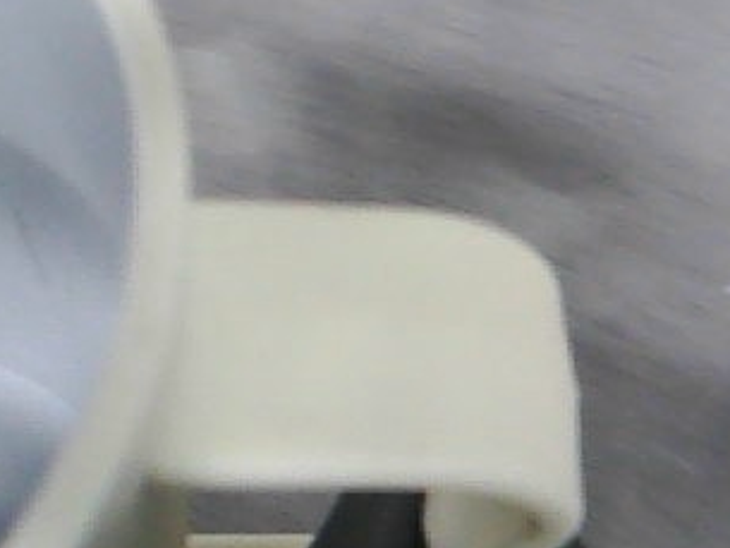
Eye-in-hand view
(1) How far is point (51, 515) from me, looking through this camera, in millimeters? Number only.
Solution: 64
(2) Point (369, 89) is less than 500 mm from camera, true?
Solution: yes
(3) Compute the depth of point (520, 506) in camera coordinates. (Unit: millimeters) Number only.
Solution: 88
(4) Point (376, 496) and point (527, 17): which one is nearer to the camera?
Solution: point (376, 496)
